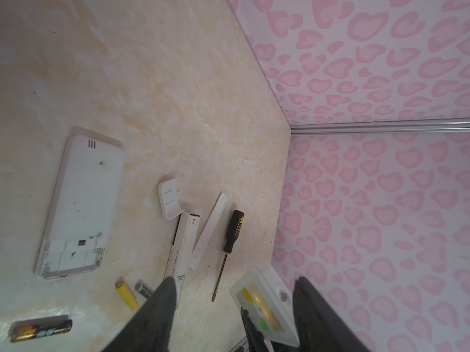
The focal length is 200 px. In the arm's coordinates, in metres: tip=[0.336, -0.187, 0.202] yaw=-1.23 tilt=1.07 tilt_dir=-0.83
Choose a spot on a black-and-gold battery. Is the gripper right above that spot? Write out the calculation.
Black-and-gold battery: at (39, 330)
Where the gripper would land: (66, 223)
Error right in the image ≈ -0.023 m
Error up in the image ≈ -0.089 m
Image right, in the arm's axes = (cos(yaw), sin(yaw)) = (cos(-1.23), sin(-1.23)) = (0.334, -0.942)
Image up, in the arm's axes = (-sin(yaw), cos(yaw)) = (0.942, 0.334)
Move = error right × image right + error up × image up = -0.023 × (0.334, -0.942) + (-0.089) × (0.942, 0.334) = (-0.092, -0.008) m
New position = tip + move = (0.336, -0.187) + (-0.092, -0.008) = (0.244, -0.195) m
Length of the move = √((-0.092)² + (-0.008)²) = 0.092 m
Lined up (within 0.02 m)? 0.092 ≥ 0.02, so no
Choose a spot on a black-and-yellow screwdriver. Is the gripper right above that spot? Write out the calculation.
Black-and-yellow screwdriver: at (233, 231)
Where the gripper would land: (66, 223)
Error right in the image ≈ 0.296 m
Error up in the image ≈ -0.107 m
Image right, in the arm's axes = (cos(yaw), sin(yaw)) = (cos(-1.23), sin(-1.23)) = (0.334, -0.942)
Image up, in the arm's axes = (-sin(yaw), cos(yaw)) = (0.942, 0.334)
Move = error right × image right + error up × image up = 0.296 × (0.334, -0.942) + (-0.107) × (0.942, 0.334) = (-0.002, -0.315) m
New position = tip + move = (0.336, -0.187) + (-0.002, -0.315) = (0.334, -0.502) m
Length of the move = √((-0.002)² + (-0.315)²) = 0.315 m
Lined up (within 0.02 m)? 0.315 ≥ 0.02, so no
